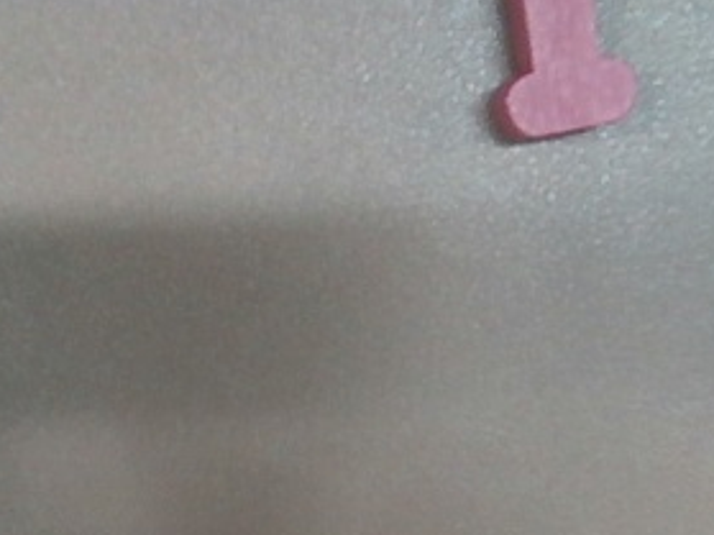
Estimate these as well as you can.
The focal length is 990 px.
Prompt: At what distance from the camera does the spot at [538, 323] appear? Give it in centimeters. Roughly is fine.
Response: The spot at [538, 323] lies at roughly 15 centimeters from the camera.

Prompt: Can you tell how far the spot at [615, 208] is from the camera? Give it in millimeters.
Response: The spot at [615, 208] appears at a camera distance of 145 millimeters.

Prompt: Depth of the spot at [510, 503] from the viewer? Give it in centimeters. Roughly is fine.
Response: The estimated depth of the spot at [510, 503] from the camera is 15 centimeters.

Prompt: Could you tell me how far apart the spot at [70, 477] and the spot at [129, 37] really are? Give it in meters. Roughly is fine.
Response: The segment joining the spot at [70, 477] and the spot at [129, 37] has a length of 0.06 meters.

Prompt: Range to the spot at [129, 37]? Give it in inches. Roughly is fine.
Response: Relative to the camera, the spot at [129, 37] sits at a depth of 5 inches.

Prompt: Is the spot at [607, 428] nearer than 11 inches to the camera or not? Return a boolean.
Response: True

